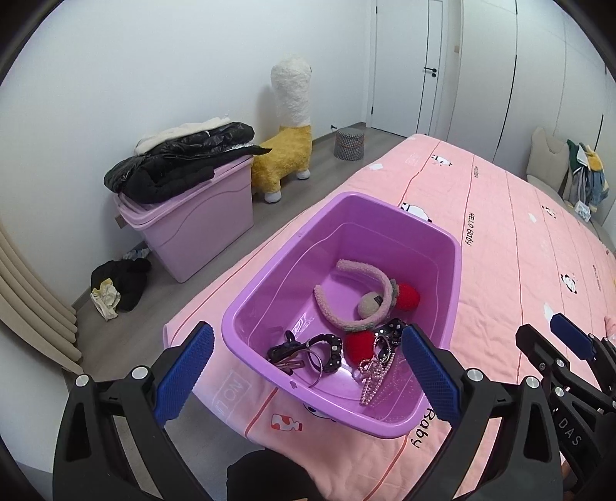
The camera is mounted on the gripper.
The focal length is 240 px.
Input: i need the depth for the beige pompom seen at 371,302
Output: about 17.5 inches
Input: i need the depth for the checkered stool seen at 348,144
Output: about 74.9 inches
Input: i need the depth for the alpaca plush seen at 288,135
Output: about 59.4 inches
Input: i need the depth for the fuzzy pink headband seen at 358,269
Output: about 19.3 inches
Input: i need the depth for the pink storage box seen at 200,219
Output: about 39.5 inches
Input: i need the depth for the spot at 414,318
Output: about 16.4 inches
